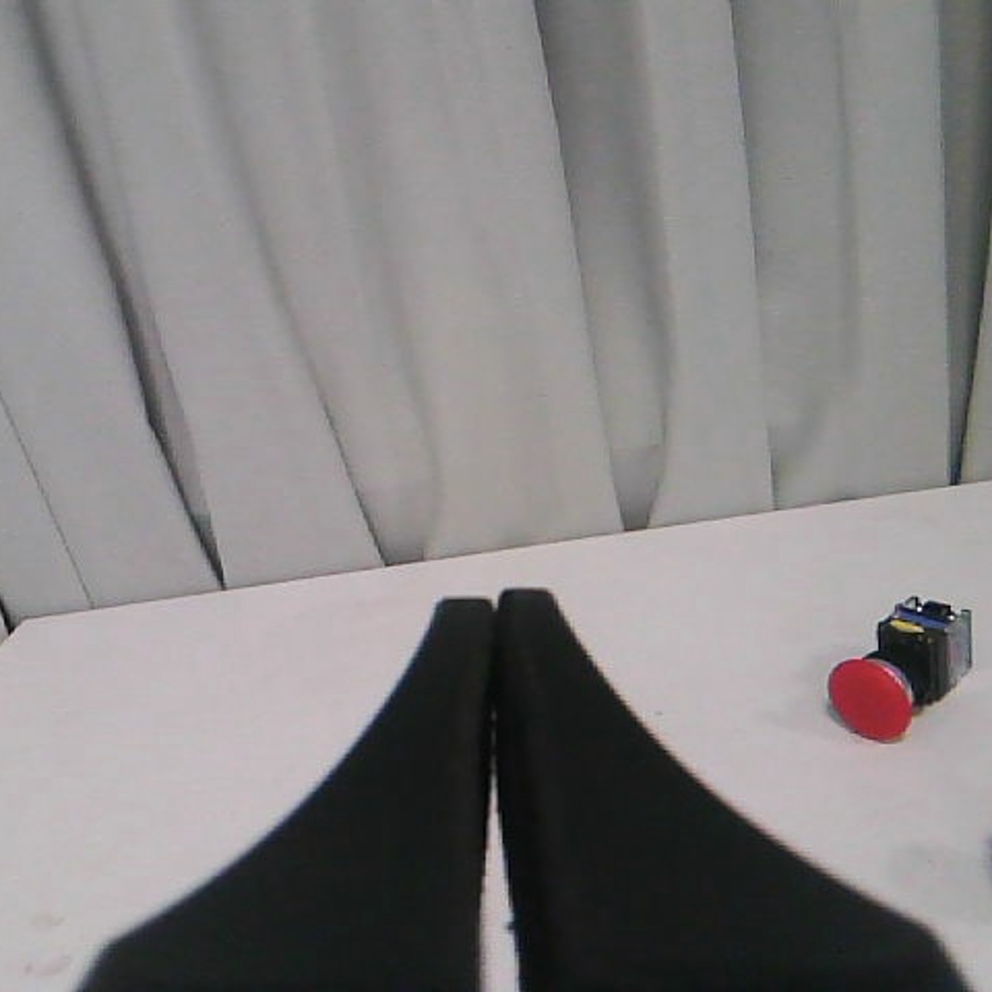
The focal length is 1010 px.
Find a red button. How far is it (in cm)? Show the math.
Location: (871, 691)
Endpoints: (831, 699), (912, 699)
Apparent span = 912 − 831 = 81 px
True span ≈ 3.9 cm
Depth = focal length × true span / apparent span = 1010 × 3.9 / 81 = 48.6 cm
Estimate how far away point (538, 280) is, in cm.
64.7
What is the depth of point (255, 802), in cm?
51.0
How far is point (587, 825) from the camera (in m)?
0.074
